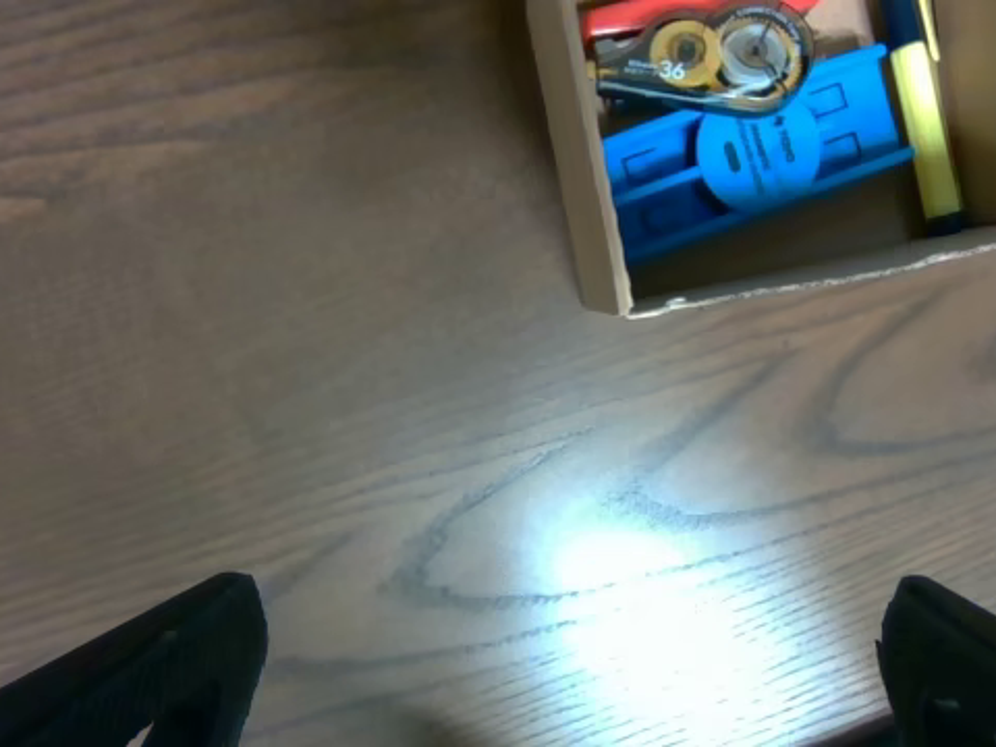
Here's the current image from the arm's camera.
sideways and up-down TCP shift to the yellow highlighter - Right: 5.9 in; up: 2.7 in
axial distance tip to the yellow highlighter - 9.9 in
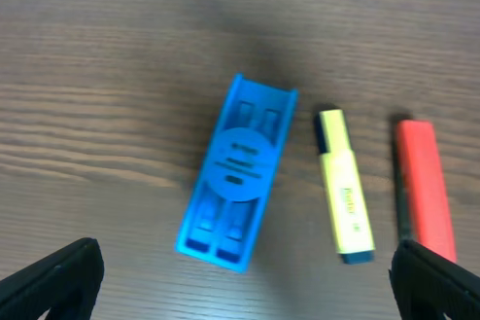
axial distance tip to the blue magnetic whiteboard duster at (221,223) - 4.4 in
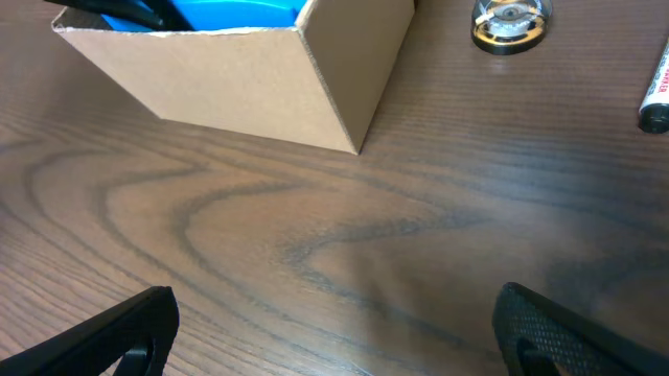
axial distance tip to the marker - 3.7 in
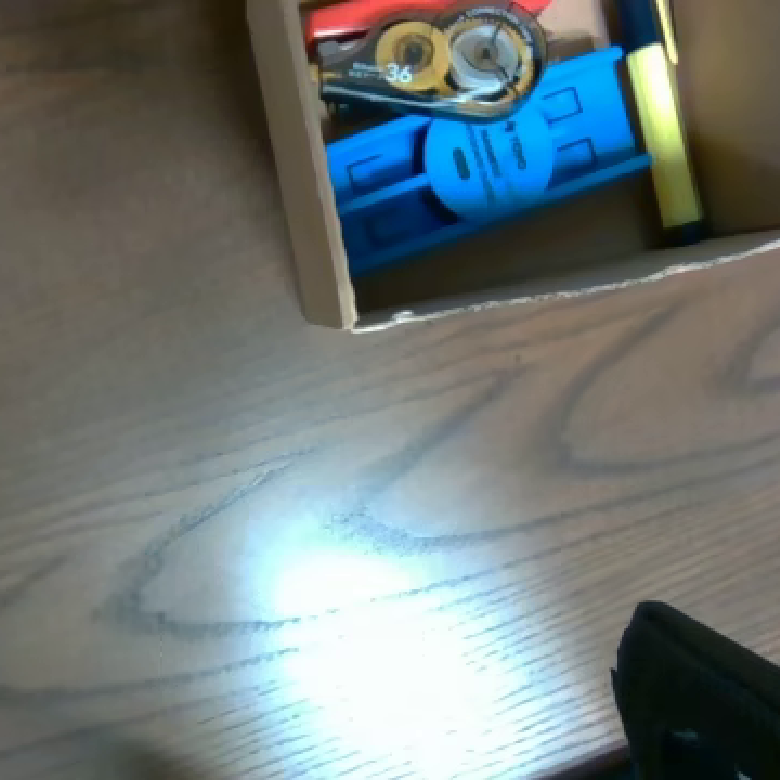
axial distance tip to the marker at (646,61) - 9.9 in
